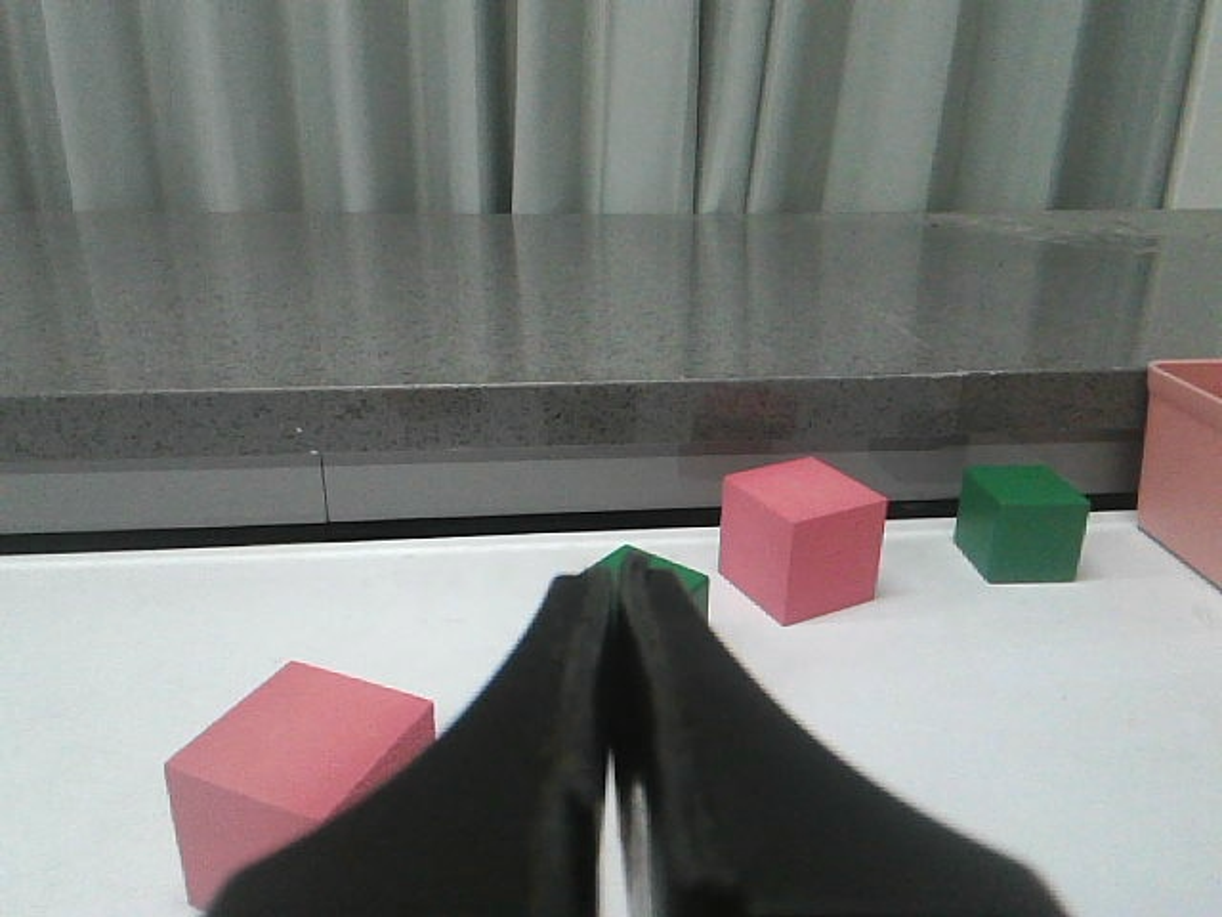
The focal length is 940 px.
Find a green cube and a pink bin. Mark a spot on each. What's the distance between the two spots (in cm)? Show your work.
Green cube: at (1020, 526), depth ≈ 49.4 cm
Pink bin: at (1180, 467), depth ≈ 52.1 cm
Difference in the image plane ≈ 10.3 cm
Depth difference = 52.1 − 49.4 = 2.7 cm
Total distance = √(difference in the image plane² + depth difference²) = √(10.3² + 2.7²) = 10.6 cm
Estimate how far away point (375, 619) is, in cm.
47.1
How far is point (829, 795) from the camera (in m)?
0.065
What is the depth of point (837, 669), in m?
0.441
